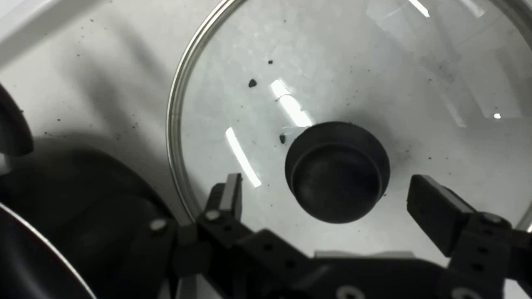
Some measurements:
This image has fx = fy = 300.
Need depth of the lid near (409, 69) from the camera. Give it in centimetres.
Roughly 18.4cm.
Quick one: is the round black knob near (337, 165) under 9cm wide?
yes
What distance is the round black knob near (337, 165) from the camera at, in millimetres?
154mm from the camera.
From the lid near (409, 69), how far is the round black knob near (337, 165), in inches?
About 3.2in apart.
